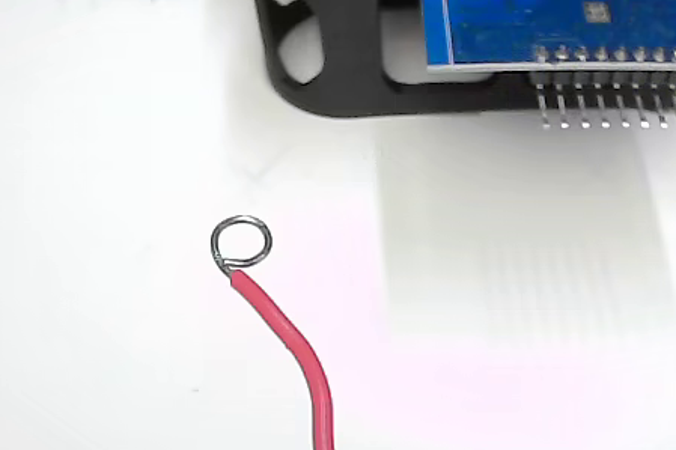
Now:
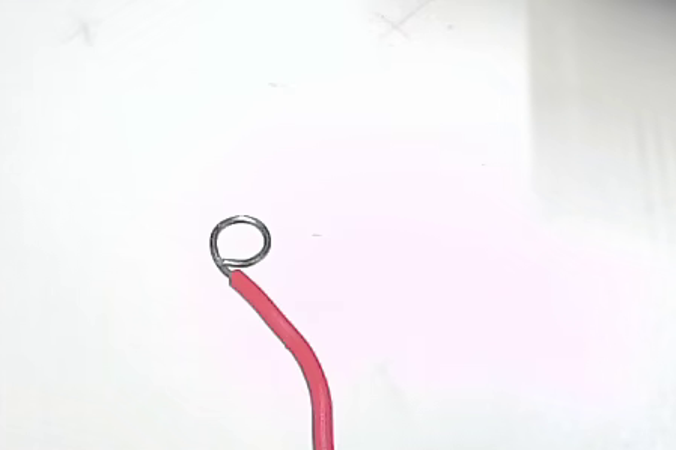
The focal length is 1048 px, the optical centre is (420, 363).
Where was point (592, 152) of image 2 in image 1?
[442, 283]
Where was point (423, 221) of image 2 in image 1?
[292, 365]
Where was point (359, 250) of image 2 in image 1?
[237, 397]
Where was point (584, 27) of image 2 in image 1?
[432, 158]
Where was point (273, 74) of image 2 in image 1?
[151, 232]
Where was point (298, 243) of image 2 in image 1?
[184, 393]
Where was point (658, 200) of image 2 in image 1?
[505, 324]
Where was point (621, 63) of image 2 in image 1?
[467, 191]
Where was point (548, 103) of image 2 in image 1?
[400, 238]
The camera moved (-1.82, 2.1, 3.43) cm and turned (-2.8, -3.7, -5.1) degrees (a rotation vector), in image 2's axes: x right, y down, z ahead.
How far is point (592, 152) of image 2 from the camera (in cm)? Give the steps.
Match in image 1: (442, 283)
Lens distortion: too large to triangulate
Depth: about 28.6 cm
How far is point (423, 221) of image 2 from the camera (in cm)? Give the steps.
Match in image 1: (292, 365)
Lens distortion: small
Without the rotation = (292, 365) rotated by (2.8, 3.7, 5.1) degrees = (363, 306)
Parallax in y = 306 - 221 = 85 px
Pixels from centre = 306 - 363 = -57 px
Depth = (focal length * move down - pixels from centre * move ahead) / parallax = (1048 * 2.1 - (-57) * 3.43) / 85 = (2200.8 - (-195.51)) / 85 = 2396.31 / 85 = 28.2 cm
